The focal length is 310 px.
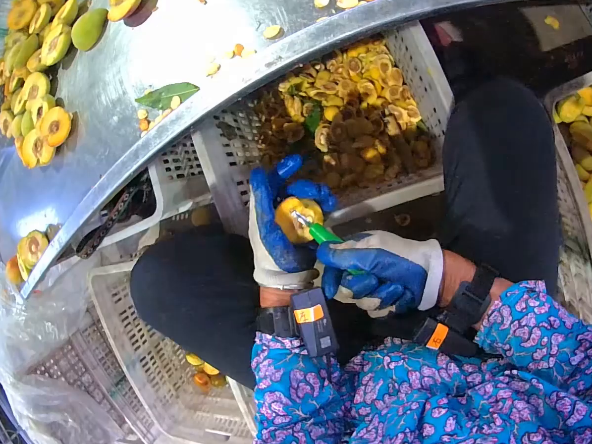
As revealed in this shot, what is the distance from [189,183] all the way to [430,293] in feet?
1.629

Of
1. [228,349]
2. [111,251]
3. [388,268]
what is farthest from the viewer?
[111,251]

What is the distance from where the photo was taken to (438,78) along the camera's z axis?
322 mm

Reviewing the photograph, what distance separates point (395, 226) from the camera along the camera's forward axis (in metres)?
0.647

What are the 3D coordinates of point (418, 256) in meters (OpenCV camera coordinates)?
(0.111, 0.030, 0.262)

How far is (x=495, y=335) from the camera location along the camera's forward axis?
0.233 meters

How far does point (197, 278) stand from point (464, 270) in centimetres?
28.3

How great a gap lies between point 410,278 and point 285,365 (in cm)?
15.5

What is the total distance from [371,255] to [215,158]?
295 millimetres

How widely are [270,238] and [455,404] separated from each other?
9.98 inches

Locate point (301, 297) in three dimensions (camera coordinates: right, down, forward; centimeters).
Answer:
(0.5, 7.4, 29.2)

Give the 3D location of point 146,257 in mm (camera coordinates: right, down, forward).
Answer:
(-176, 36, 325)

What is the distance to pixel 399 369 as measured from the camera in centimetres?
27.9

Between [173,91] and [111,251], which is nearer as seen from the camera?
[173,91]

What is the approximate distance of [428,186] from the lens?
36.0cm

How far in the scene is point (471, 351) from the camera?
10.26 inches

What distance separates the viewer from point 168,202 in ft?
1.661

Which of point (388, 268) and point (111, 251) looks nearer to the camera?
point (388, 268)

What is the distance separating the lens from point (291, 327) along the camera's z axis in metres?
0.309

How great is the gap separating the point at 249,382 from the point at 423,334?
0.680 feet

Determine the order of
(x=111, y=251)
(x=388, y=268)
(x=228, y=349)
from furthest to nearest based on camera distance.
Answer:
(x=111, y=251)
(x=228, y=349)
(x=388, y=268)

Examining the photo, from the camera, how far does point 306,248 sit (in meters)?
0.349
